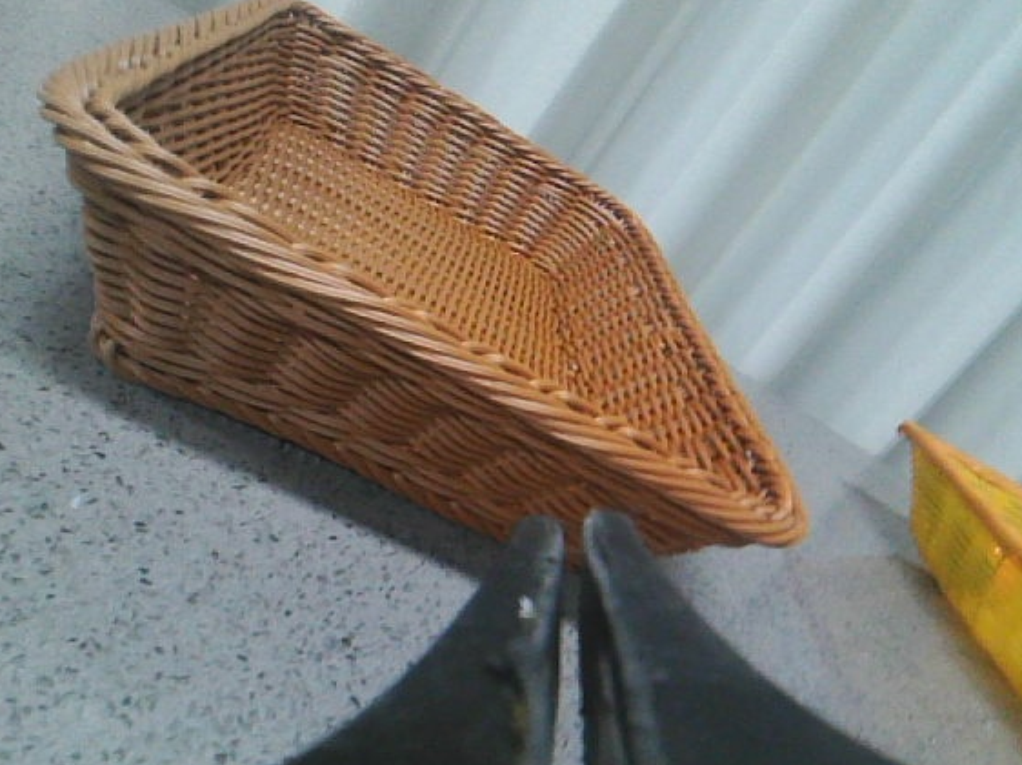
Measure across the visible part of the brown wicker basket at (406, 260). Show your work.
Physical size ≈ 24.2 cm
Opposite edges: (42, 113), (760, 427)
Size in the image = sqrt((760 - 42)^2 + (427 - 113)^2) = 784 px
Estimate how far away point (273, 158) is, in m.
0.41
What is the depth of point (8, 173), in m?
0.28
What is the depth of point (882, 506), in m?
0.63
